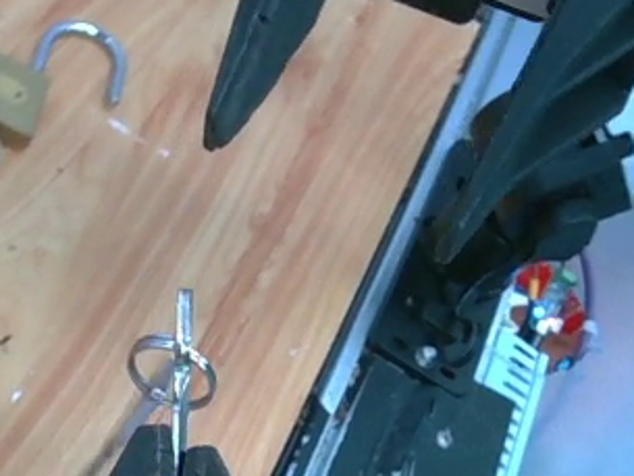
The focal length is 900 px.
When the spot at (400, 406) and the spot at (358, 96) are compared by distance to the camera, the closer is the spot at (400, 406).
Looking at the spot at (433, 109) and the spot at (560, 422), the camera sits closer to the spot at (560, 422).
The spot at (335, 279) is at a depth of 56.8 cm.
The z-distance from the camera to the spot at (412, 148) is 65.9 cm.
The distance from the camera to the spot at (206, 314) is 51.2 cm.
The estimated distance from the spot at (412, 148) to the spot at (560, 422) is 21.2 cm.
